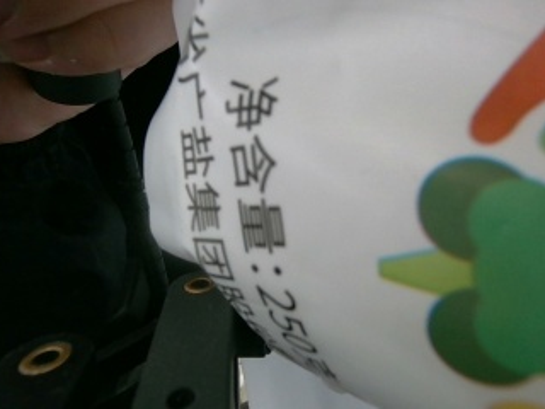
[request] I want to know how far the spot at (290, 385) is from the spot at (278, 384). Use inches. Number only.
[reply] 0.3
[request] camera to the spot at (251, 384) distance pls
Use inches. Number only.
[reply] 8.6
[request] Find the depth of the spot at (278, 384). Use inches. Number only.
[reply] 8.1
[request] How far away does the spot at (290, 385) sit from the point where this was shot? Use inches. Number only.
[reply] 7.9
